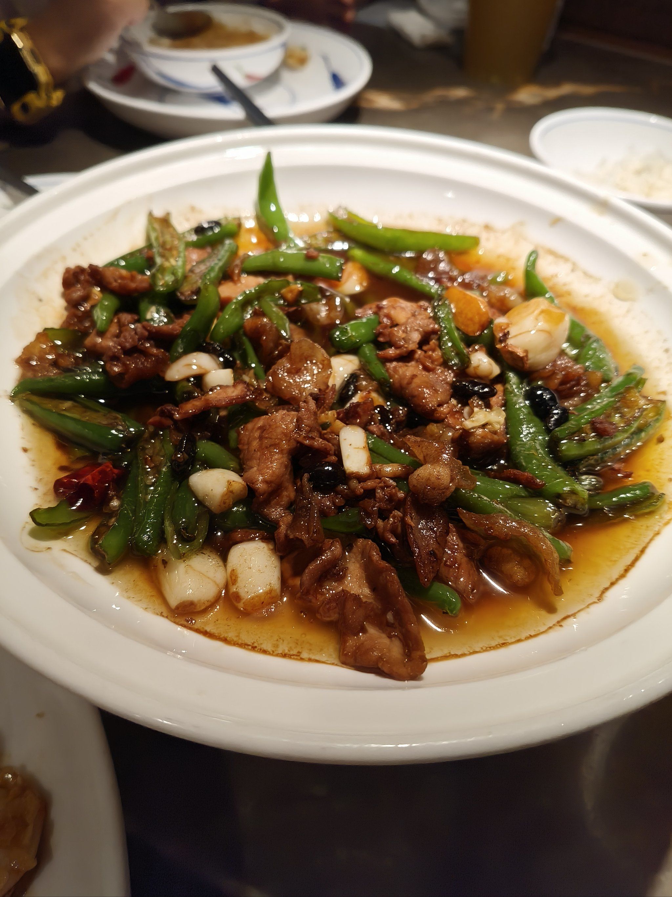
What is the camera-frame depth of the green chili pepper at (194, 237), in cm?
28.3
